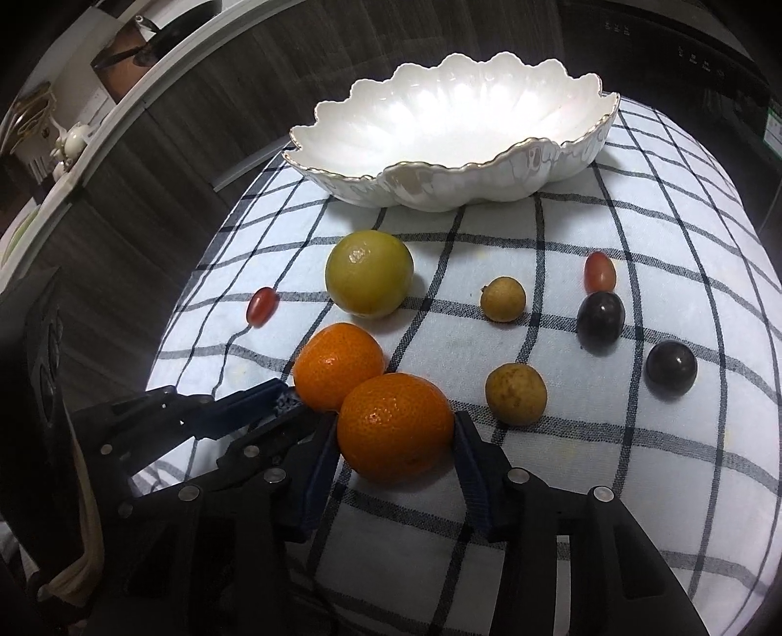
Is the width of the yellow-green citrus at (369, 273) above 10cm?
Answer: no
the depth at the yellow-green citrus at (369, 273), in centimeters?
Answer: It's roughly 14.3cm from the lens.
